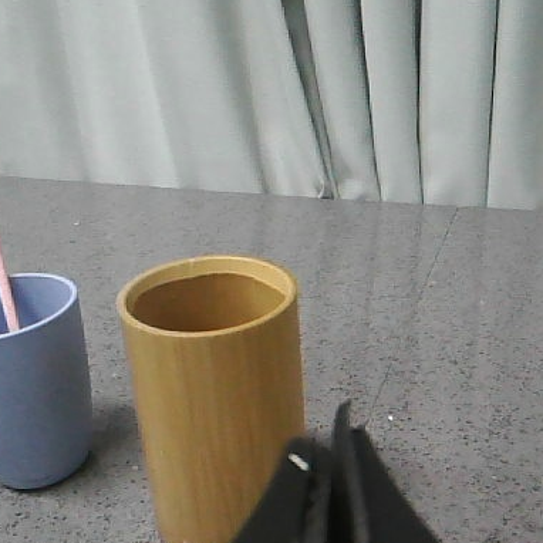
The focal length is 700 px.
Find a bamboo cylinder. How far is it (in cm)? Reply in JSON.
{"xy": [211, 414], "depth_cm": 30.1}
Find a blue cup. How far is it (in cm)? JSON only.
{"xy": [17, 385], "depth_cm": 35.3}
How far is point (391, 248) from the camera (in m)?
0.686
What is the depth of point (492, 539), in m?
0.349
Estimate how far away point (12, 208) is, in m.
0.843
